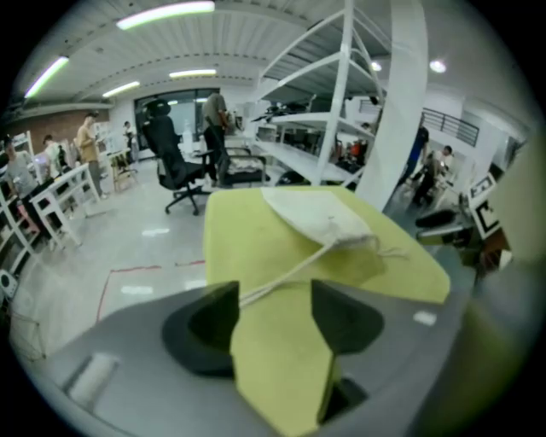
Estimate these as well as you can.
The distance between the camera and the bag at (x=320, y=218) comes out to 32 cm.
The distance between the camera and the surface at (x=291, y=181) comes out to 156 cm.
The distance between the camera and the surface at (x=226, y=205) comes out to 34 cm.
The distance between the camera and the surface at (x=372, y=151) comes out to 79 cm.
